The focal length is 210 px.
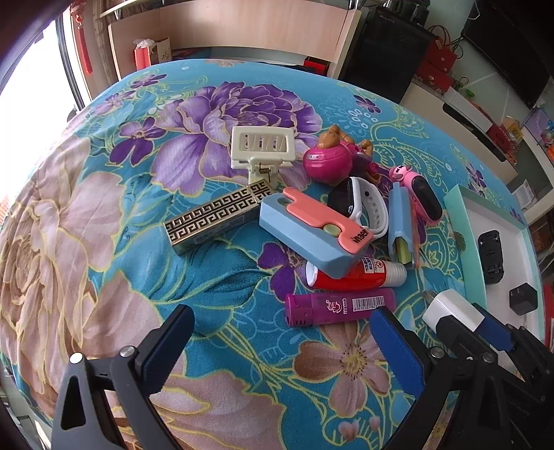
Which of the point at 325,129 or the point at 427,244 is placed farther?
the point at 325,129

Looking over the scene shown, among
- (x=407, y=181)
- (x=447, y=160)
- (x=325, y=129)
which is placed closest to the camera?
(x=407, y=181)

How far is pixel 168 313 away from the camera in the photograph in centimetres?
11.4

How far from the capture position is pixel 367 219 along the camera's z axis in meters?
0.17

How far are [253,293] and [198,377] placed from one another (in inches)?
2.53

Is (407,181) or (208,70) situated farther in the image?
(208,70)

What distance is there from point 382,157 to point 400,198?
0.09 meters

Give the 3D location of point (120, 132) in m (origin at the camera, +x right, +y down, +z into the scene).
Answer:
(-0.182, -0.126, 0.164)

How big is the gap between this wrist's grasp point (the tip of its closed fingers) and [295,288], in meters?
0.01

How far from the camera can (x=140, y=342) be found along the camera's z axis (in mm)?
103

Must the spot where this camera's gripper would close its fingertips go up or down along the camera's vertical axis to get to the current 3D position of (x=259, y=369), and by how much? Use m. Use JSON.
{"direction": "down", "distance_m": 0.039}

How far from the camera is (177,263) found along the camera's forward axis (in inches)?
5.07

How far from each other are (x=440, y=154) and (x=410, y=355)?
0.33m

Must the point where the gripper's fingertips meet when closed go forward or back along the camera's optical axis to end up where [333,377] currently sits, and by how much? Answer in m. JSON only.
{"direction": "back", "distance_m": 0.018}

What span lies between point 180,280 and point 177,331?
4.3 centimetres

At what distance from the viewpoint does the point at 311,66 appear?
97.0 cm

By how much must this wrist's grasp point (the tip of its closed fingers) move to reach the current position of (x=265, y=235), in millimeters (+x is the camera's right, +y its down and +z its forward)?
(-11, -41, 16)

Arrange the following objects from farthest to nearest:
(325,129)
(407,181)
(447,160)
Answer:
(447,160) → (325,129) → (407,181)

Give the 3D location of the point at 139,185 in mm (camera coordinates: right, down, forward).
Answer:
(-121, -50, 148)

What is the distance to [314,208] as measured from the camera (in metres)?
0.13

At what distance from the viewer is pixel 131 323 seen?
0.11m

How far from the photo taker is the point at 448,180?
0.23 m

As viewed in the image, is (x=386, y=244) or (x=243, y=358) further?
(x=386, y=244)

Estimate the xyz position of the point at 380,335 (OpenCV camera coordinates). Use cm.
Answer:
(5.3, 4.9, 9.6)

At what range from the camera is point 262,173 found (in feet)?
0.51

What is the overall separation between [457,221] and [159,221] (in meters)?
0.29
